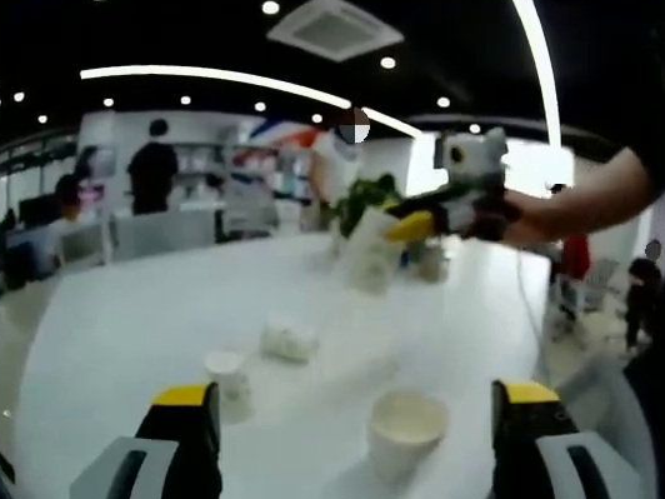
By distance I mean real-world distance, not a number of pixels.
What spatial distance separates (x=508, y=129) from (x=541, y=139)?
2.367 feet

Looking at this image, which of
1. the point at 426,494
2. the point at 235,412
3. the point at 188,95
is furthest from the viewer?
the point at 188,95

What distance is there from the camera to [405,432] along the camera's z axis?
186 millimetres

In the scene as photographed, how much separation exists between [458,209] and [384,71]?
407.1 cm

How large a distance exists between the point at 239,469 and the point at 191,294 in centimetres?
51.7

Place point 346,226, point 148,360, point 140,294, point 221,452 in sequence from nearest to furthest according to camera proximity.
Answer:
point 221,452, point 148,360, point 140,294, point 346,226

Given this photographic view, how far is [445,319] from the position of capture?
0.590 metres

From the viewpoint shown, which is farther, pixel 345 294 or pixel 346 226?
pixel 346 226

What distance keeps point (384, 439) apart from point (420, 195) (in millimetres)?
292

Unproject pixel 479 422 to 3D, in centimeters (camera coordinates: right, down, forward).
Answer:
(20.7, 24.2, 27.6)

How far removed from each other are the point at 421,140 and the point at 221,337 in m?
5.863

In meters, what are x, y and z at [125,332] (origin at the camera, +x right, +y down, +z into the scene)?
(-0.445, 0.161, 0.418)

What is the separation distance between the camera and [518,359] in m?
0.411

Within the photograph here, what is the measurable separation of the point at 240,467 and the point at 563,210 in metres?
0.491

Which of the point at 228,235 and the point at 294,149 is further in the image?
the point at 294,149

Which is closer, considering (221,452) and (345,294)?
(221,452)

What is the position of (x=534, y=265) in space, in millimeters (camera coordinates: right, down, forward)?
(1168, 70, 1221)

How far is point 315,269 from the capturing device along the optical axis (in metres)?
0.894

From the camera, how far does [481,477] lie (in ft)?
0.609

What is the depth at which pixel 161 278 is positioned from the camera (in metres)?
0.716

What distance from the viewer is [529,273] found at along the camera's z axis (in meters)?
1.056

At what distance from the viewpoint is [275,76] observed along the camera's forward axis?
3605mm

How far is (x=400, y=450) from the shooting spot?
0.565ft
